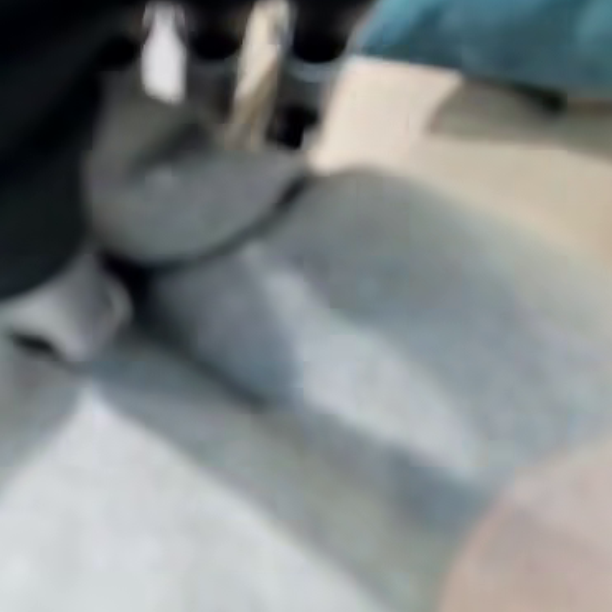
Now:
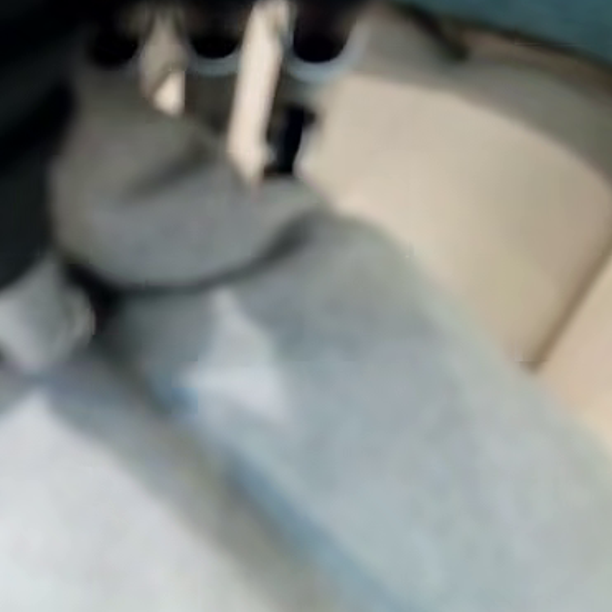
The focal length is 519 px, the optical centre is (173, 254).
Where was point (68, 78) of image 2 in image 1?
on the gripper
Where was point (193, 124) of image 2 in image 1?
on the gripper
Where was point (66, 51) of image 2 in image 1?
on the gripper
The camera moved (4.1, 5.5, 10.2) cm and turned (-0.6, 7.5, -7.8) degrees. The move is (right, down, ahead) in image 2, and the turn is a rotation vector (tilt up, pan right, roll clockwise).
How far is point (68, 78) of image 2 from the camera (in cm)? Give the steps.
In image 1: it moves with the camera, so can't triangulate
Depth ≈ 6.8 cm
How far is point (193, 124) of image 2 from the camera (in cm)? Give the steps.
In image 1: it moves with the camera, so can't triangulate
Depth ≈ 10.4 cm
